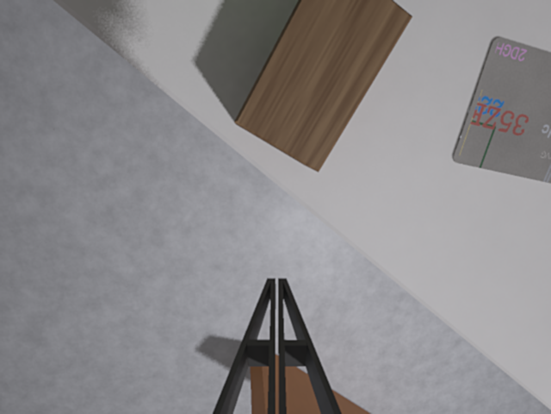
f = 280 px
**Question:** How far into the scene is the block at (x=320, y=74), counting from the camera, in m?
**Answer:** 0.091

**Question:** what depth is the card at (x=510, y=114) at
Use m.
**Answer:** 0.128

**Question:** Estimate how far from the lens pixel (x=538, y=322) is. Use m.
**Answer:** 0.162

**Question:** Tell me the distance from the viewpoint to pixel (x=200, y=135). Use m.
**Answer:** 0.945

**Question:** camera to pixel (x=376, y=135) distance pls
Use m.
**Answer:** 0.124

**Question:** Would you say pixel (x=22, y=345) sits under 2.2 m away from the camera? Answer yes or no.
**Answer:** yes

